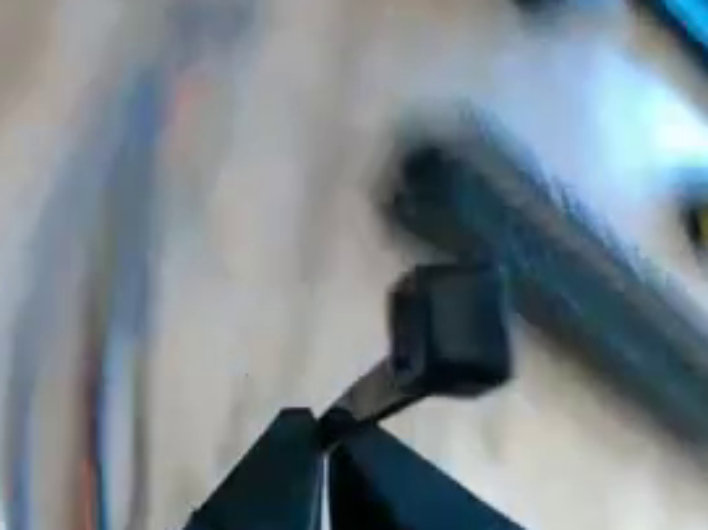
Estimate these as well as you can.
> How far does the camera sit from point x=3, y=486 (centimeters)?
around 25.9 cm
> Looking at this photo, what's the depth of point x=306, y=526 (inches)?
around 2.8 in
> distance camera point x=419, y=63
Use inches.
around 17.3 in
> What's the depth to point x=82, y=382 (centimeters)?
around 28.5 cm
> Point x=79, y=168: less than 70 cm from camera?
yes
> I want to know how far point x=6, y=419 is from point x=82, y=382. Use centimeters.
around 3.0 cm
